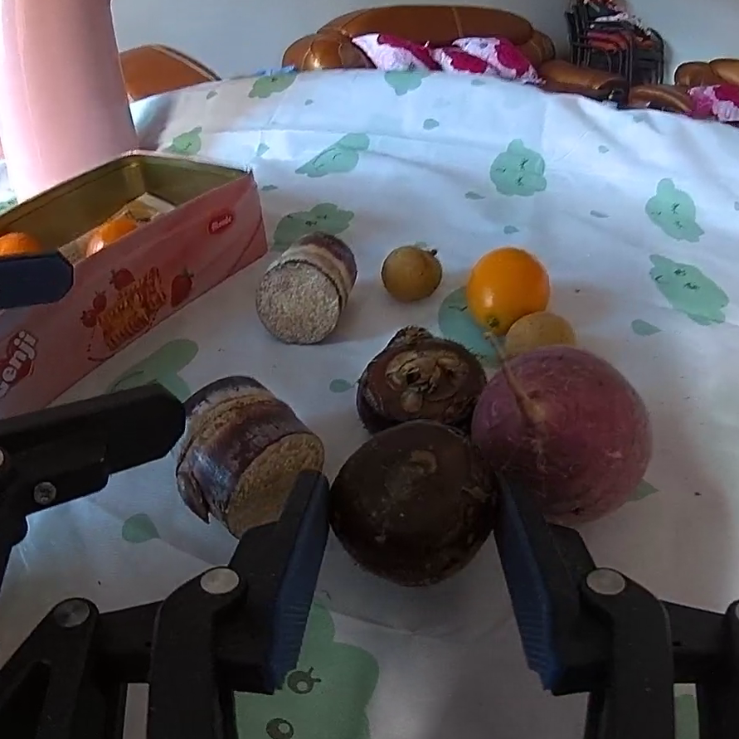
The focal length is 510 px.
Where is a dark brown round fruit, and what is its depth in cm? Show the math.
Position in the image: (412, 498)
Edges: (346, 549), (481, 460)
Size in pixels = √((481 − 346)² + (549 − 460)²) = 162 px
Physical size ≈ 3.7 cm
Depth = focal length × physical size / size in pixels = 510 × 3.7 / 162 = 11.6 cm
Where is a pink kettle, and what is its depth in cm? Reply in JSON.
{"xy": [44, 22], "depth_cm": 27.6}
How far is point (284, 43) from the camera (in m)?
2.366
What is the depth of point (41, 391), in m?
0.176
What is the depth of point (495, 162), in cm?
37.1
